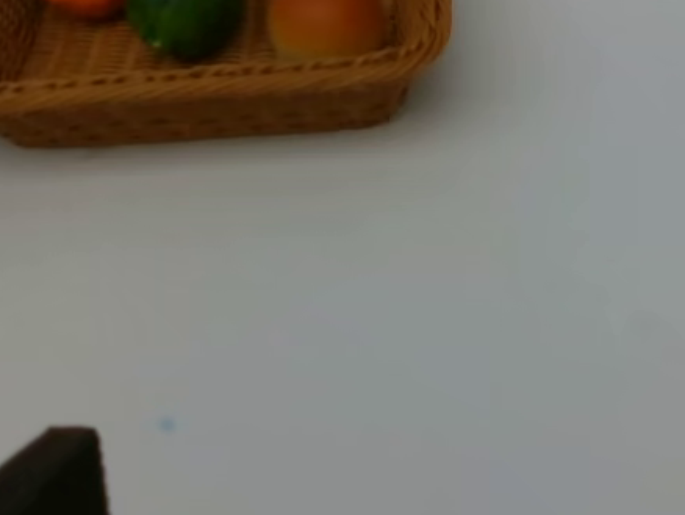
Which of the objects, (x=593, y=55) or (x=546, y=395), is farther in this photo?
(x=593, y=55)

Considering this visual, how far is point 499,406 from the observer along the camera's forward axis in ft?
1.35

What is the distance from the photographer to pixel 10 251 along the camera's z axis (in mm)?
512

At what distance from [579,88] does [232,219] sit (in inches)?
8.23

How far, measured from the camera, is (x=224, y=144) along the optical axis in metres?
0.54

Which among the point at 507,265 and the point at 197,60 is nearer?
the point at 507,265

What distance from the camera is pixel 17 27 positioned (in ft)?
1.97

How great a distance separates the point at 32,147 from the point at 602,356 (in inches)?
13.35

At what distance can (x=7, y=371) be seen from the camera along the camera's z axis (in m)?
0.46

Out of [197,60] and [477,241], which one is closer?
[477,241]

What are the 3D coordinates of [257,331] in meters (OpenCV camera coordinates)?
(-0.041, 0.035, 0.456)

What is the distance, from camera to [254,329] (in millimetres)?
457

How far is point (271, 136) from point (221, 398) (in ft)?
0.55

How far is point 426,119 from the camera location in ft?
1.74

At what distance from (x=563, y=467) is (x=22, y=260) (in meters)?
0.30

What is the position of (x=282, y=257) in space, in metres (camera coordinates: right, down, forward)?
(-0.031, 0.000, 0.483)

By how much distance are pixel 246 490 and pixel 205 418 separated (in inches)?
1.64

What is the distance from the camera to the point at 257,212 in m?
0.51

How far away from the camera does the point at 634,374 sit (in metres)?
0.41

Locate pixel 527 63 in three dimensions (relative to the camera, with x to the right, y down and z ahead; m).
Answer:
(0.109, -0.114, 0.548)

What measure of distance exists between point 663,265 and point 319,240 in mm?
171
